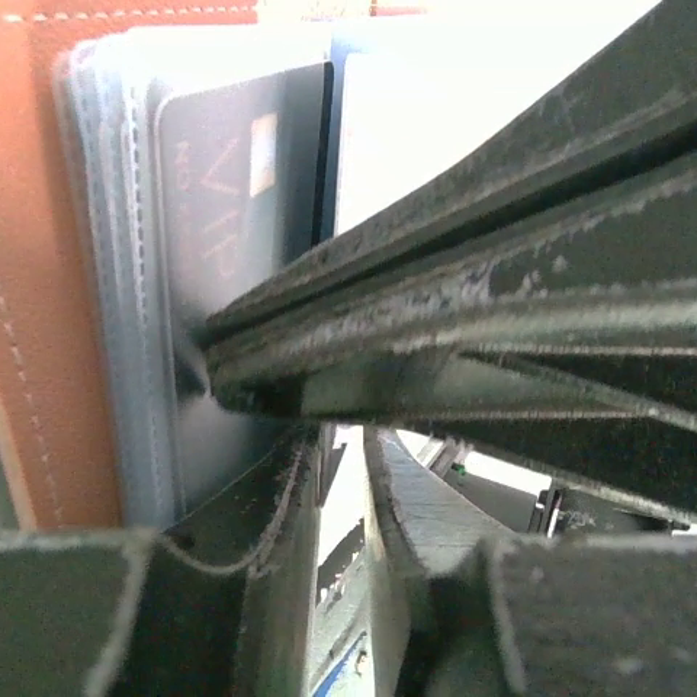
1. how far is the dark grey VIP card at column 237, row 131 off the gripper centerline, left or right in millimeters?
left 13
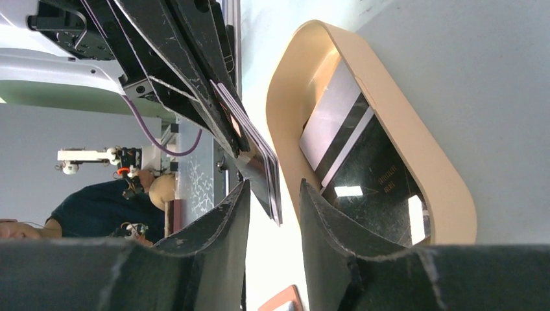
2. how far is the tan tray at column 322, row 43 off the gripper centerline, left or right in millimeters?
right 38
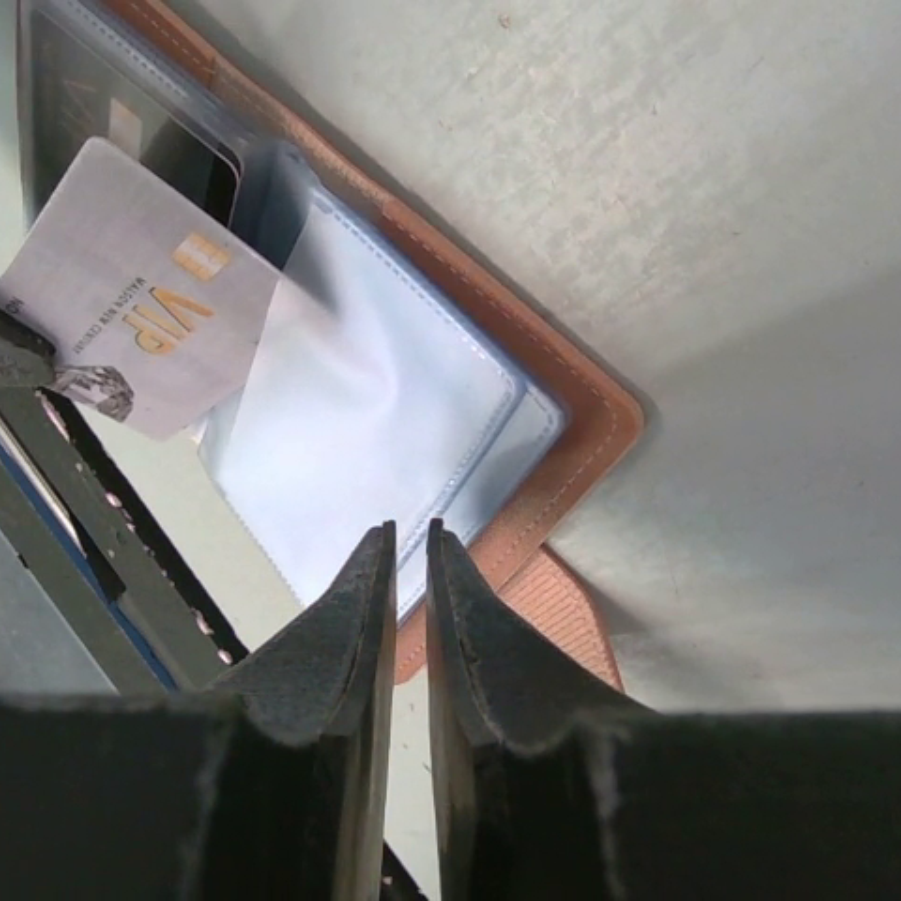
3. how far is the pale credit card at column 143, row 290 off the gripper centerline, left or right in millimeters?
left 55
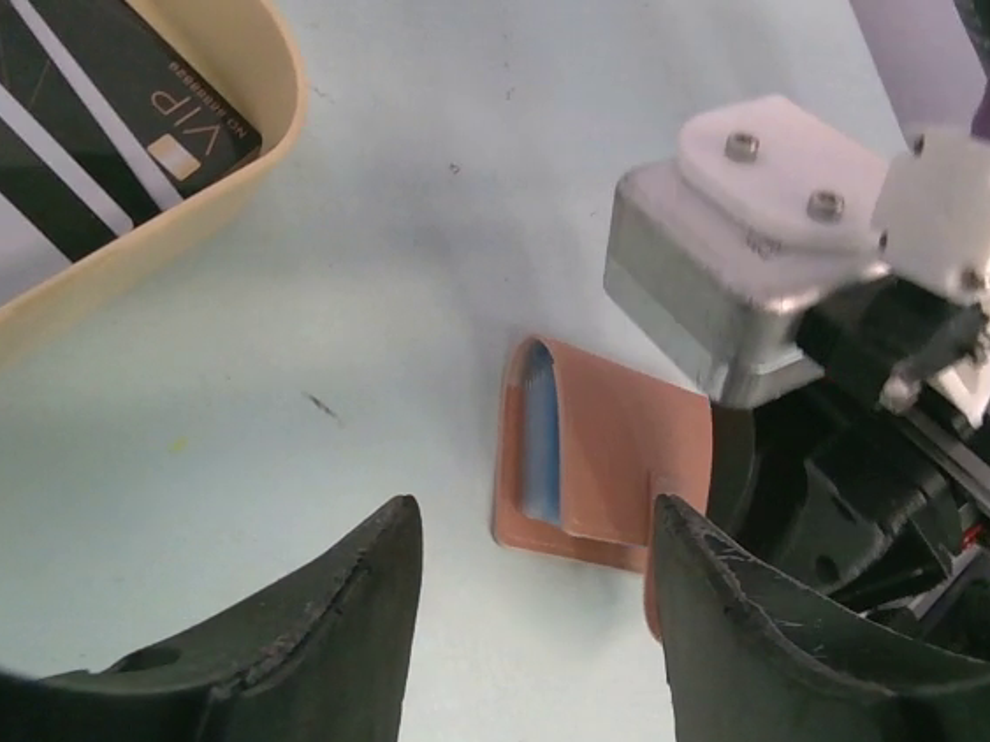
4. how far is the tan tray at column 231, row 36 off the gripper centerline, left or right in millimeters?
left 83
